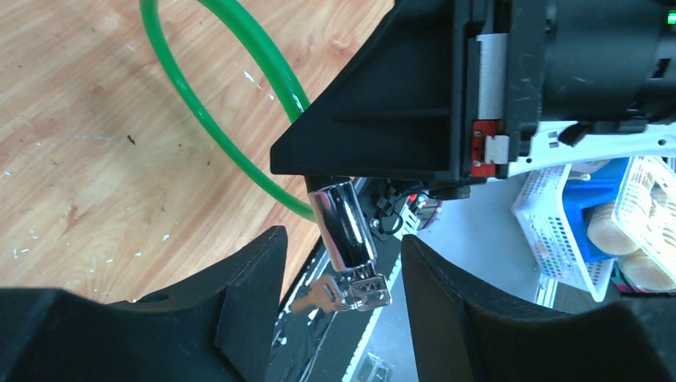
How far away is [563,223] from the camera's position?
0.601 metres

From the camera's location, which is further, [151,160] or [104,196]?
[151,160]

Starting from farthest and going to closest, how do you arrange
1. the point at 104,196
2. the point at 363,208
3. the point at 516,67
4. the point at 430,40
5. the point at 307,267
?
the point at 363,208
the point at 307,267
the point at 104,196
the point at 430,40
the point at 516,67

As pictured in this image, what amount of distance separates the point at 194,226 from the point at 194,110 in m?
0.111

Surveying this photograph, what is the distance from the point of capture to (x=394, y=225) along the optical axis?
0.487 m

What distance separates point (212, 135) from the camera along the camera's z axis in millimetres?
330

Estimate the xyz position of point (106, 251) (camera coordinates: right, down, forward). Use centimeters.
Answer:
(-20.0, 4.8, 28.7)

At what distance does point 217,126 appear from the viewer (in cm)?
33.2

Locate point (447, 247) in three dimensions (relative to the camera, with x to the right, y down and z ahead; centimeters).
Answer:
(16.9, 8.6, 56.1)

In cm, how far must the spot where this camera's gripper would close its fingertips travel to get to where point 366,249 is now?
1.3

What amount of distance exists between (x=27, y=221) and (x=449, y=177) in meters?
0.312

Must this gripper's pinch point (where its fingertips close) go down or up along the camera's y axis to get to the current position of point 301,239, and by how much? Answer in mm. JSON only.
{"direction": "down", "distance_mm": 33}

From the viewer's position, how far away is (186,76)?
13.39 inches

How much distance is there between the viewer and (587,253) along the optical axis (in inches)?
26.55

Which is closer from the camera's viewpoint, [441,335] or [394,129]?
[441,335]

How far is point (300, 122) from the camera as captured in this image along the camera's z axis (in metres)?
0.145

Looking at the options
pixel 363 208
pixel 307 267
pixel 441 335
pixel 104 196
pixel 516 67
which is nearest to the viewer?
pixel 441 335

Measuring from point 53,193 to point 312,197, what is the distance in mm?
245

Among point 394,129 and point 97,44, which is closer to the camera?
point 394,129

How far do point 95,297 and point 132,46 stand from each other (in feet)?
0.735

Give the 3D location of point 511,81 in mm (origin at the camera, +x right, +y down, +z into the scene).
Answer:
(52, -35, 106)

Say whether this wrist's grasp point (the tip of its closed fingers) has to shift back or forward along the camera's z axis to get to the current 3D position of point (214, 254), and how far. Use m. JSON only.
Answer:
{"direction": "forward", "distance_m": 0.190}

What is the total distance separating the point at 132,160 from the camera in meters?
0.305

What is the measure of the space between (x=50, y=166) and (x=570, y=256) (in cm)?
76.8

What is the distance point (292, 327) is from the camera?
1.257 feet

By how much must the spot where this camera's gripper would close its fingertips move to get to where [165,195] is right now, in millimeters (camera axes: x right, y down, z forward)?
(-166, -18, 170)

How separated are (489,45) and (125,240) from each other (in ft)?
1.028
